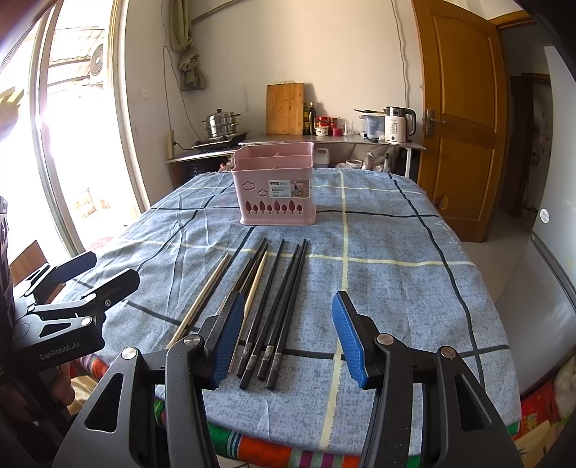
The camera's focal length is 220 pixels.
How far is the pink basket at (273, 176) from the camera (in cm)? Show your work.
Physical size ≈ 14.0 cm
Opposite edges: (235, 186), (312, 183)
Size in pixels = √((312 − 235)² + (186 − 183)²) = 77 px
Depth = focal length × physical size / size in pixels = 220 × 14.0 / 77 = 40.0 cm
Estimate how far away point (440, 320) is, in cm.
19.8
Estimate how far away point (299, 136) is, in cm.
146.1
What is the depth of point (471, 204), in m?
1.264
